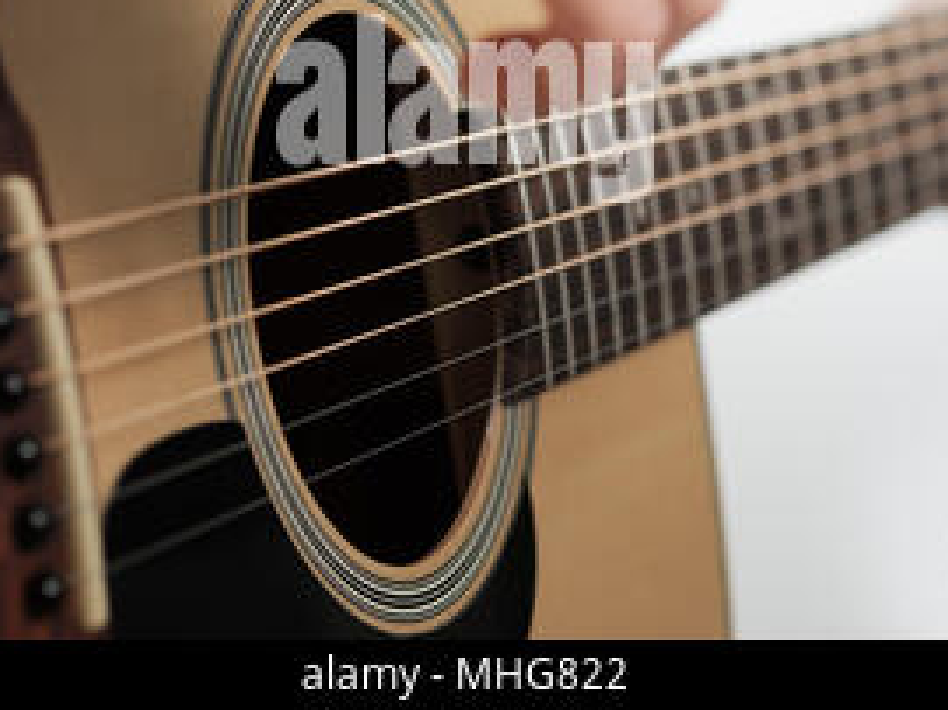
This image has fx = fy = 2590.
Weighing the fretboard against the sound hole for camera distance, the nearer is the sound hole.
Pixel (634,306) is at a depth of 53 centimeters.
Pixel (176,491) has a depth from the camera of 43 centimeters.
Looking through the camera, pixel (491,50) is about 52 centimeters away.
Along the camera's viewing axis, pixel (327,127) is 48 centimeters out.
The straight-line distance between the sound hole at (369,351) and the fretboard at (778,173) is 13 centimeters.
